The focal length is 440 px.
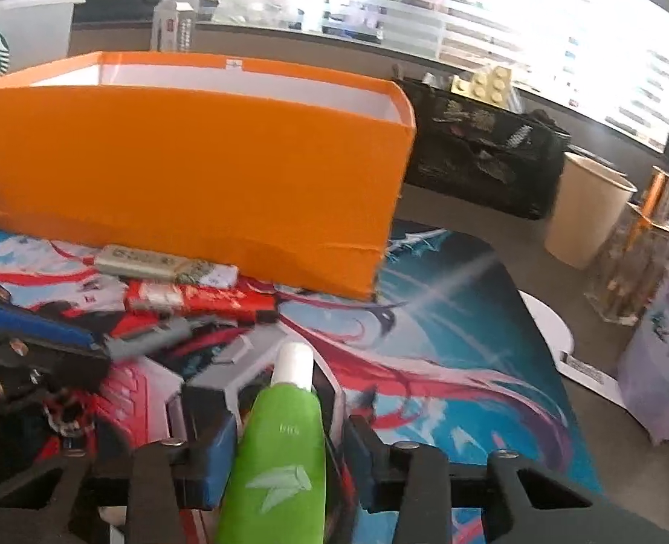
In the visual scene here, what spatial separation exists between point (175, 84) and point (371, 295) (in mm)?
275

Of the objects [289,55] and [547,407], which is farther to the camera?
[289,55]

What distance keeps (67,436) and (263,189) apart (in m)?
0.15

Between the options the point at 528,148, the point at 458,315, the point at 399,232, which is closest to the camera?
the point at 458,315

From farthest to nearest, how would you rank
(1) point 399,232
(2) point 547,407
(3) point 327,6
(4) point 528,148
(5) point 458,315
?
1. (3) point 327,6
2. (4) point 528,148
3. (1) point 399,232
4. (5) point 458,315
5. (2) point 547,407

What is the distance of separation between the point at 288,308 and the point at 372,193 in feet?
0.24

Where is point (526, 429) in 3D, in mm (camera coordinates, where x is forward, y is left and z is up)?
(194, -94, -73)

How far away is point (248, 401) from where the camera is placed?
17.8 centimetres

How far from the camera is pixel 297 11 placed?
492mm

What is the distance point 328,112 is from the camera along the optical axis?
202 millimetres

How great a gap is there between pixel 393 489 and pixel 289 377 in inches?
2.64

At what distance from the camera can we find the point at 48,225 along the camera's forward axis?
243 mm

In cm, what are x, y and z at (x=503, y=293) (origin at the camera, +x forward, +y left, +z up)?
(30.1, -11.8, -1.3)

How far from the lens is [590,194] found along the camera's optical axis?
13.75 inches

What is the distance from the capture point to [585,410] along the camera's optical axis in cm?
21.4

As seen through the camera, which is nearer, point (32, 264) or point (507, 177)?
point (32, 264)

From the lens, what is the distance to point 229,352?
20.0 centimetres

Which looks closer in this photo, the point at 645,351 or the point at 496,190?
the point at 645,351

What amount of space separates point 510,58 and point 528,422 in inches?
18.11

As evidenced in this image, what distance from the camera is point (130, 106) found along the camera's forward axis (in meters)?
0.20

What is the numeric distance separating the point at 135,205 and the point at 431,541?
0.746 ft

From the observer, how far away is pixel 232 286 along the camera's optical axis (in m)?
0.24

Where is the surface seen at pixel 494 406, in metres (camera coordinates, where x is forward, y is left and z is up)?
(0.204, -0.079, -0.063)
